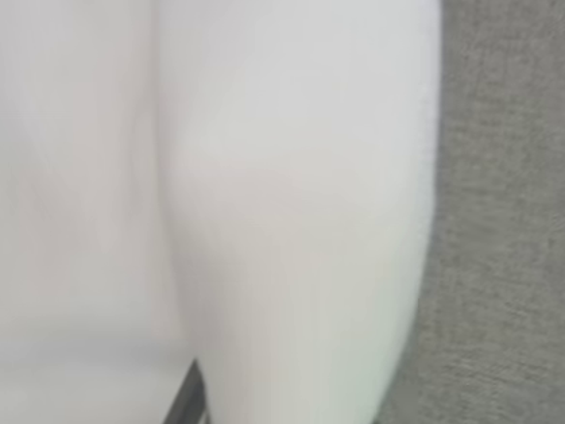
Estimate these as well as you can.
Pixel column 89, row 216 and pixel column 536, row 39: which of them is farther from the lens?
A) pixel column 536, row 39 B) pixel column 89, row 216
A) pixel column 536, row 39

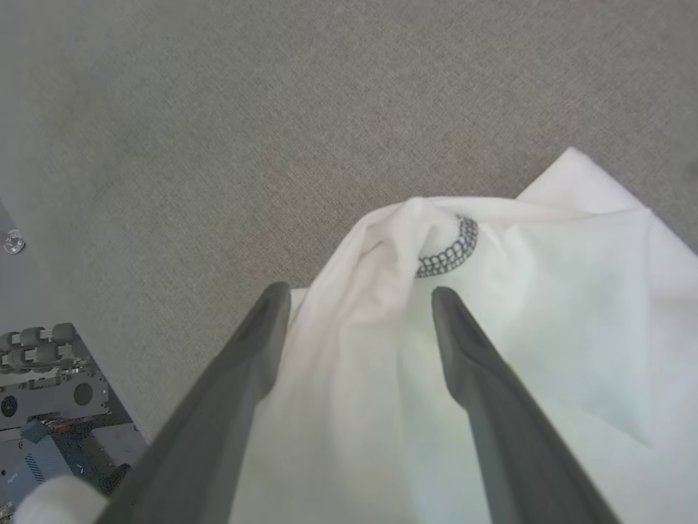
Pixel column 79, row 60 and the garment at column 571, row 328: which of them is farther from the lens?
A) the garment at column 571, row 328 B) pixel column 79, row 60
B) pixel column 79, row 60

